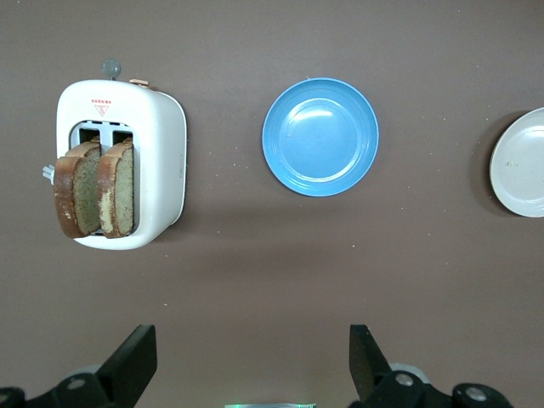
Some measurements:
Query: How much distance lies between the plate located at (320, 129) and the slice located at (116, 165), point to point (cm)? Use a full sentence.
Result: The Euclidean distance from the plate located at (320, 129) to the slice located at (116, 165) measures 34 centimetres.
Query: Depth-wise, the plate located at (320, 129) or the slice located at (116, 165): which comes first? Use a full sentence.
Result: The plate located at (320, 129) and the slice located at (116, 165) differ in depth, and the closer of them is the slice.
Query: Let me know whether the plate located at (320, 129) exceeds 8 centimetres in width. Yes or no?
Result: yes
